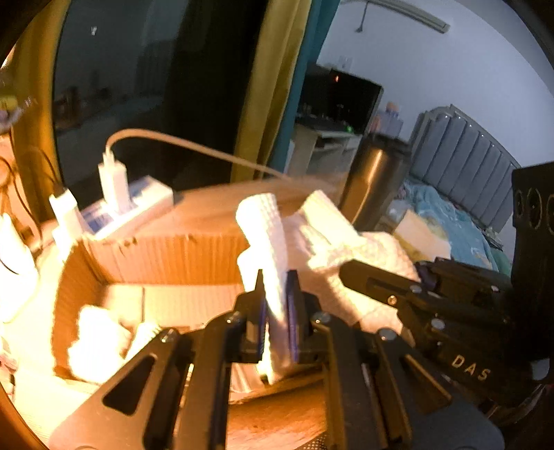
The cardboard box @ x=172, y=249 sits 0.170 meters from the camera.
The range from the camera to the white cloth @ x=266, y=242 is 0.111 meters.
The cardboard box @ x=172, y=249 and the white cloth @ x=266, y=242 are 0.104 meters apart.
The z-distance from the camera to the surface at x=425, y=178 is 1.609 meters.
